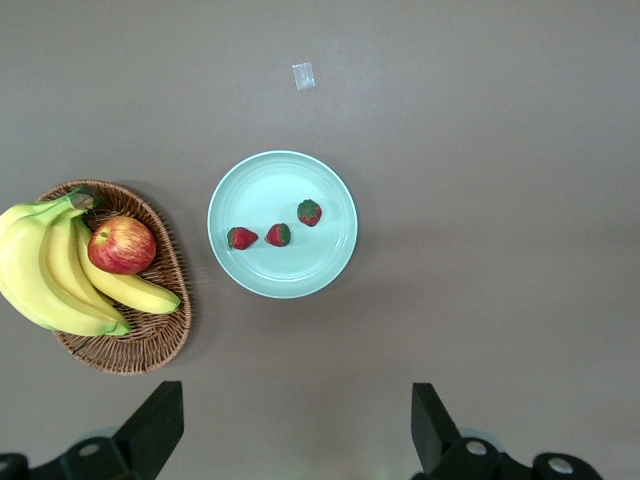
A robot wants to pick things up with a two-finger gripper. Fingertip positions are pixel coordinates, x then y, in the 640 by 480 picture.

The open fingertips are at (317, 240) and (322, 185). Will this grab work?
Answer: No

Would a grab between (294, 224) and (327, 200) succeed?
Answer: Yes

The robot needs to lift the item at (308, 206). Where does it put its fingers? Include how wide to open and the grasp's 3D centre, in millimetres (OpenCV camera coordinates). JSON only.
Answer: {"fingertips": [[290, 205], [329, 219]], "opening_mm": 56, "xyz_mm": [-18, -43, 525]}

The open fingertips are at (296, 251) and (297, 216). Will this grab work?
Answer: No

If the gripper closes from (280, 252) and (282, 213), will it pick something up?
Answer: Yes

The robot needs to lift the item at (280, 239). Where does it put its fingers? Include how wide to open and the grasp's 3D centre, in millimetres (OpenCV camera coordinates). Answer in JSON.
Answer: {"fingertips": [[277, 250], [278, 214]], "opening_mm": 50, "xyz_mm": [-62, -16, 530]}

